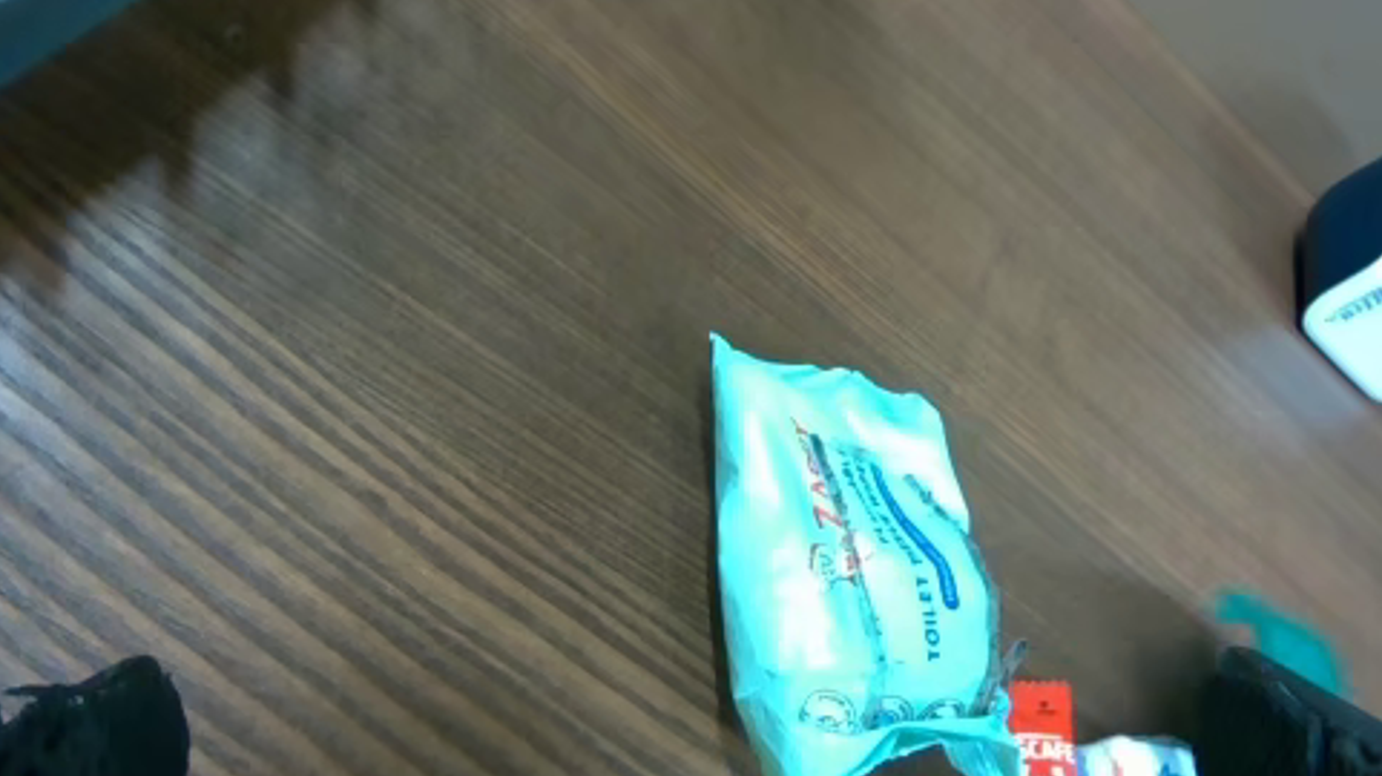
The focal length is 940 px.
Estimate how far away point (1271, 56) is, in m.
0.56
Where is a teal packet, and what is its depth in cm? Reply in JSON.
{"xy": [860, 596], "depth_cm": 20.8}
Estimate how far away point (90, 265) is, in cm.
18.6
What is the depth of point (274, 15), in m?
0.23
